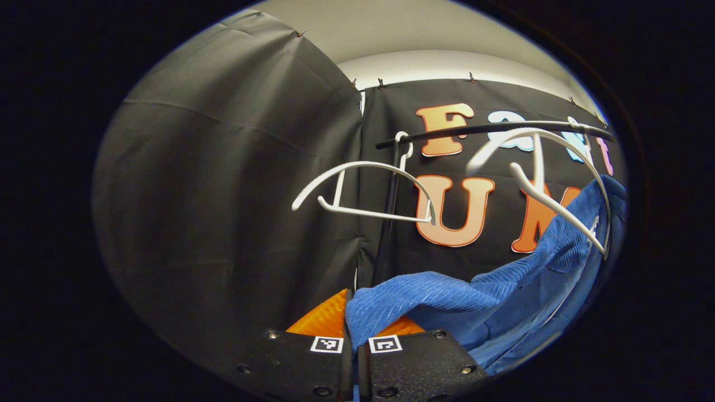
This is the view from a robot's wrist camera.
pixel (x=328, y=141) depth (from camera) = 66.2 cm
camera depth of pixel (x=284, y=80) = 41.9 cm
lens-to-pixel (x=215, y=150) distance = 28.8 cm
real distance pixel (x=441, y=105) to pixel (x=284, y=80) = 68.5 cm
